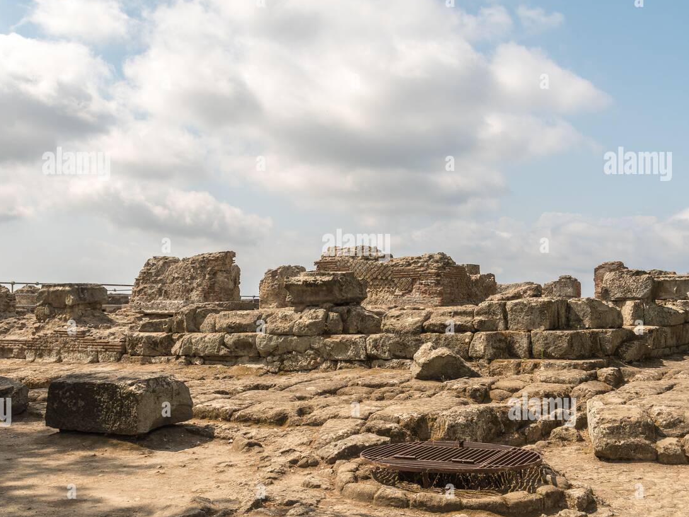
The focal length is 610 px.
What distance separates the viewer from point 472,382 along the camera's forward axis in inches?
298

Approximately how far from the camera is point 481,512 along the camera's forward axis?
425cm

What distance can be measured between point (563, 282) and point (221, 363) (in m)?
17.7

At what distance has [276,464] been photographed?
18.0ft

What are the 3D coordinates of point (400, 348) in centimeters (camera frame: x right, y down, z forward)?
(85, 135, 921)

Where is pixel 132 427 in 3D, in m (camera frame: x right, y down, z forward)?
(-2.19, 1.74, 6.33)

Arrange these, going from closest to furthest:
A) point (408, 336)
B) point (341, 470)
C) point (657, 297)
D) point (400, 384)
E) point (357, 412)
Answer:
point (341, 470) < point (357, 412) < point (400, 384) < point (408, 336) < point (657, 297)

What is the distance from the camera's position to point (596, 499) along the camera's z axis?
4.58 m

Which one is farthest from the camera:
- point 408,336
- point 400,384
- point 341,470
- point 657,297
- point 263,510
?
point 657,297

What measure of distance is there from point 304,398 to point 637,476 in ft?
12.5

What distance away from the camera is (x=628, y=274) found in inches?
515

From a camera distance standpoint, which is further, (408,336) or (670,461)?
(408,336)

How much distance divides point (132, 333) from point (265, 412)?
5.44m

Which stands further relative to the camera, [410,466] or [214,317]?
[214,317]

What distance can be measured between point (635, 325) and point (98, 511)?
8.86 metres

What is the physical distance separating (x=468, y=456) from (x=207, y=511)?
2.19m

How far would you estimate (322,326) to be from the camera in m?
9.70

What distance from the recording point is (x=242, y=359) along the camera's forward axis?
10.2 m

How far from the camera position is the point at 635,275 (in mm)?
13004

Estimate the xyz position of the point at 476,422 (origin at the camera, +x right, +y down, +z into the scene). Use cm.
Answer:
(132, 163, 605)

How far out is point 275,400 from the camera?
296 inches

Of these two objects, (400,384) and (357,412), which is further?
(400,384)

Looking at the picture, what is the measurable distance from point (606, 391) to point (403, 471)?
3428 millimetres
